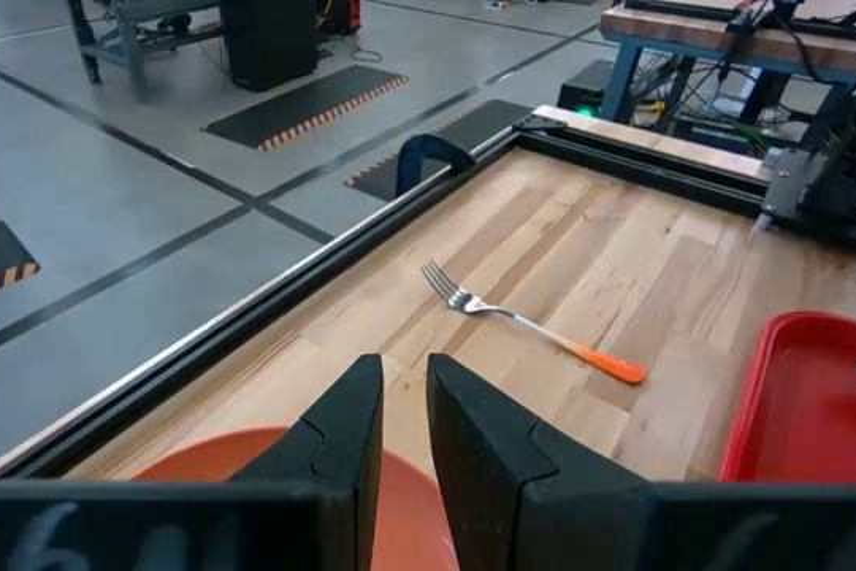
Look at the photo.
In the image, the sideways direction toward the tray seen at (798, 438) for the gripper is right.
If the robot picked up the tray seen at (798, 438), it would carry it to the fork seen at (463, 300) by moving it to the left in the frame.
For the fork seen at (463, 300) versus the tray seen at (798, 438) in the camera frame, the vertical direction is up.
